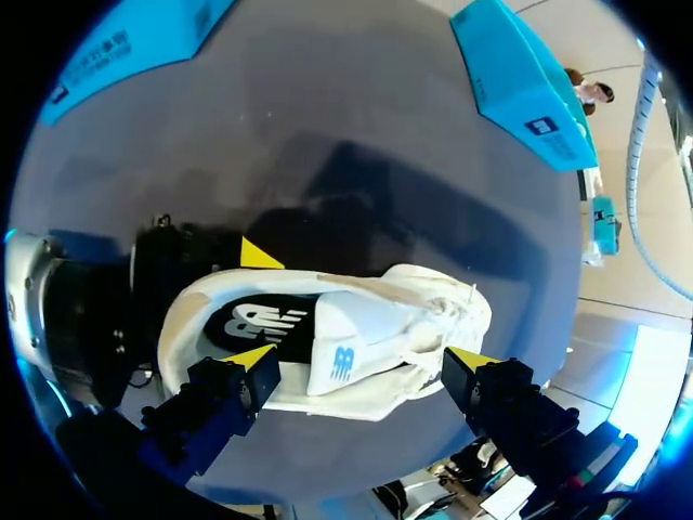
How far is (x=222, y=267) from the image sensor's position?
0.133 m

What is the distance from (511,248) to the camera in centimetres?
31.2

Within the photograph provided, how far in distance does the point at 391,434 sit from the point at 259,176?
13.86 inches

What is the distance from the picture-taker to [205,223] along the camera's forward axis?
0.160 meters

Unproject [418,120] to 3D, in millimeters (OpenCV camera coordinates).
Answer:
(69, -175, 228)

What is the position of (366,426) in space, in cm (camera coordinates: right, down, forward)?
(0.6, 20.3, 23.9)

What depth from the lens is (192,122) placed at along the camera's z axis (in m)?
0.139

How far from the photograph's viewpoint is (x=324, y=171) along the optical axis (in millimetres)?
195

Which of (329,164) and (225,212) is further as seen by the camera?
(329,164)

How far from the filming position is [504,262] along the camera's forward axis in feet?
1.001

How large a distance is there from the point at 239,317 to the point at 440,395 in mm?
288

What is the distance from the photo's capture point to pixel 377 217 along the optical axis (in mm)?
219

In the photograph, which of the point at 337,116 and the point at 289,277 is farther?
the point at 337,116

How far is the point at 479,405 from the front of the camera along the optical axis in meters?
0.065

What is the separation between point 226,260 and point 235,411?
0.339 ft

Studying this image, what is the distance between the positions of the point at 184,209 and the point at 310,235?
0.121 m

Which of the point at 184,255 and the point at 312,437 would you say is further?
the point at 312,437
